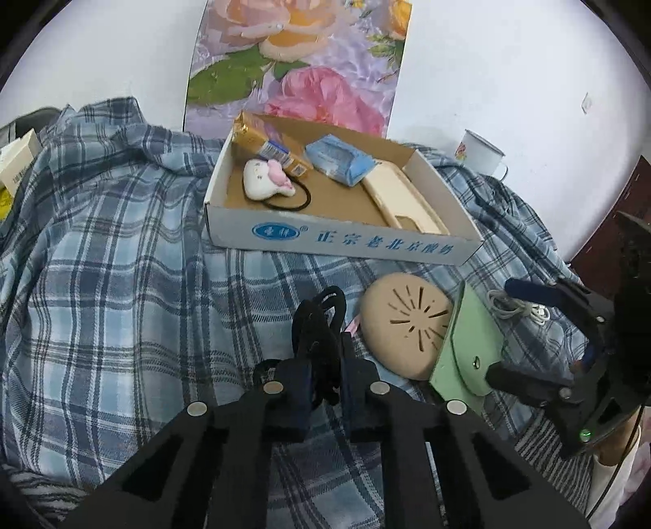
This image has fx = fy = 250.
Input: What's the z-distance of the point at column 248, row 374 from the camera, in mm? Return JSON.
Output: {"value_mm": 123}
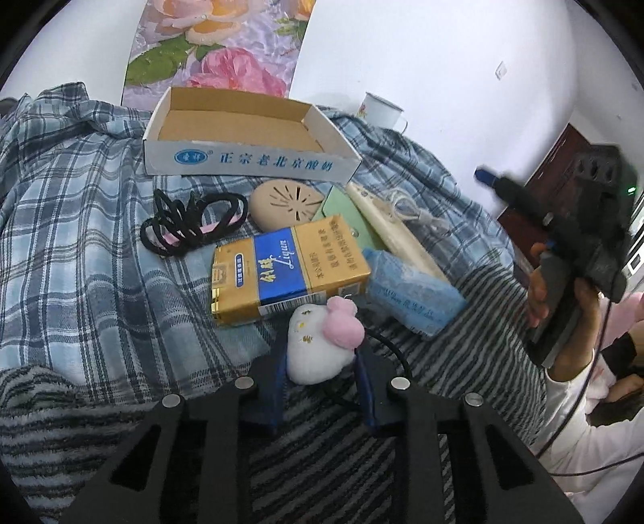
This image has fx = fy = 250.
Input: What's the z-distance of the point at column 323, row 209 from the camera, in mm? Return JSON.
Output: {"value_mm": 195}
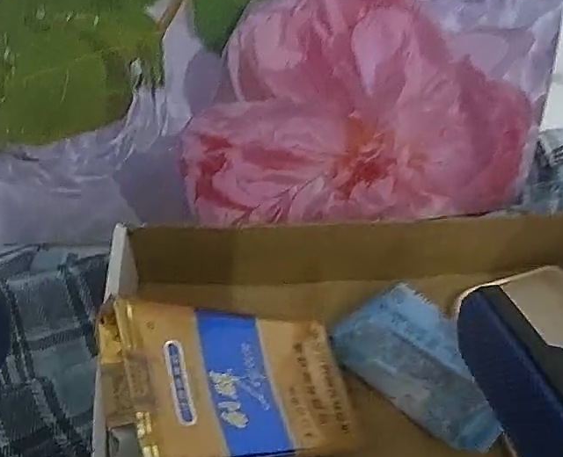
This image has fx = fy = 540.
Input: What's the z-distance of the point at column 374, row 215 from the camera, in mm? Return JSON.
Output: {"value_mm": 266}
